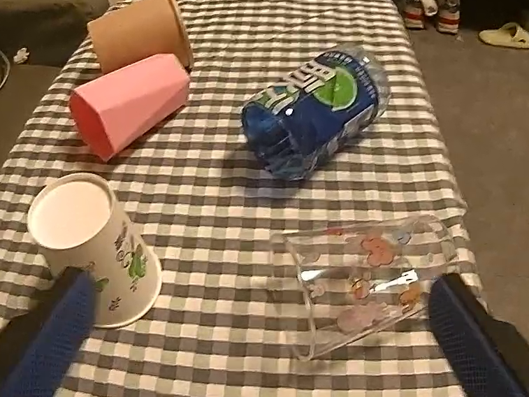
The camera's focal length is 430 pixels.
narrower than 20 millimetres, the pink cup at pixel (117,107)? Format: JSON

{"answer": false}

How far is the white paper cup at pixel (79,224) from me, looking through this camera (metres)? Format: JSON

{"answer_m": 0.213}

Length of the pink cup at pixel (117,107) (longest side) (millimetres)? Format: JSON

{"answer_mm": 107}

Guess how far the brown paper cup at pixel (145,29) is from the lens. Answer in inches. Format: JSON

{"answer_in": 14.8}

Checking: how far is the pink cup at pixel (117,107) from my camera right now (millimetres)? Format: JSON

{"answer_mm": 320}

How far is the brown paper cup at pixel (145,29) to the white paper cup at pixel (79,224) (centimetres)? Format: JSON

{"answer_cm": 22.5}

